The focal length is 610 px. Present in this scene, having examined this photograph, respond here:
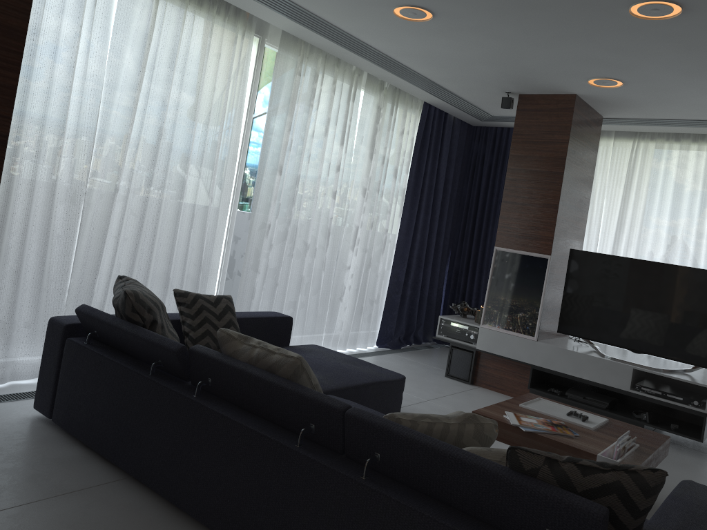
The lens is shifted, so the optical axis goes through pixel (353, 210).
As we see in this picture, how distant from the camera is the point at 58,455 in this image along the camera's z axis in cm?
265

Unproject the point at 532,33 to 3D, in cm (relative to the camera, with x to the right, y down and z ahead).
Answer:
(111, -110, 379)

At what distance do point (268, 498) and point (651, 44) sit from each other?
328 cm

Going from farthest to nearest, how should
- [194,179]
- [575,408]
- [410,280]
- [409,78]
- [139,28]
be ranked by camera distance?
1. [410,280]
2. [409,78]
3. [194,179]
4. [139,28]
5. [575,408]

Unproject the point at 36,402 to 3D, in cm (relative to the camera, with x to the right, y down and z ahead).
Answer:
(-157, 95, 302)

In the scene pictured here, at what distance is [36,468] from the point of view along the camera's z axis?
2499mm

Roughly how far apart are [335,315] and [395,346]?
1102 mm

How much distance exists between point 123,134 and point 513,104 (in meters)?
3.28

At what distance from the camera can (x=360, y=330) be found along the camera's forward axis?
5.88m

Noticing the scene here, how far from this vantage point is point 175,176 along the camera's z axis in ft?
13.6

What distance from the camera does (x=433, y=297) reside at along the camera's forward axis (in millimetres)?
6852

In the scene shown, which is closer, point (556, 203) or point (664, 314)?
point (664, 314)

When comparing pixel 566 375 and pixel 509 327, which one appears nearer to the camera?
pixel 566 375

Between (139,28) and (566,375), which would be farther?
(566,375)

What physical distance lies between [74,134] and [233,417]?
7.00 feet

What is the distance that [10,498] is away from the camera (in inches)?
88.3

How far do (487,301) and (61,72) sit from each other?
12.0 feet

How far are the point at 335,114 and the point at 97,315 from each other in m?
2.93

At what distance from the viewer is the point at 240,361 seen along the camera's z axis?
7.71ft

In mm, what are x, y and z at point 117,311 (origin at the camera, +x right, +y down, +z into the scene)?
(-1103, 473, 2854)

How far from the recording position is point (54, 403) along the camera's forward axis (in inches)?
116

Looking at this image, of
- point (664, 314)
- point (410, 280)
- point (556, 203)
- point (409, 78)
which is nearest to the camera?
point (664, 314)

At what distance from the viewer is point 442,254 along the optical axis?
6.99 meters
